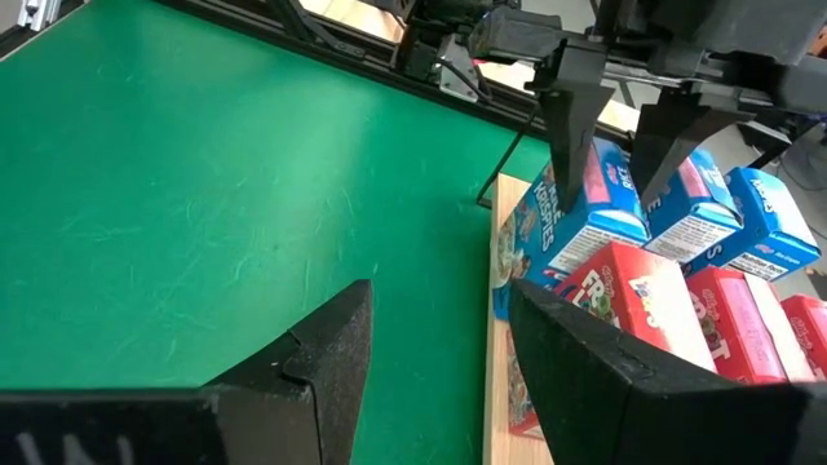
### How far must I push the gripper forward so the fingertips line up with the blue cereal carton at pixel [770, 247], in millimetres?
Approx. 162 millimetres

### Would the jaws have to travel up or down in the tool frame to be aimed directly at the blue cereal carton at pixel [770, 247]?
Down

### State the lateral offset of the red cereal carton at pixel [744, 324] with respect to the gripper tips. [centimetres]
Right 15.8 centimetres

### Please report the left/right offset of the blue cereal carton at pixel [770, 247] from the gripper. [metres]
Right 0.231 metres

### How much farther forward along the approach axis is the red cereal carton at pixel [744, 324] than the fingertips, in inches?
Approx. 3.3 inches

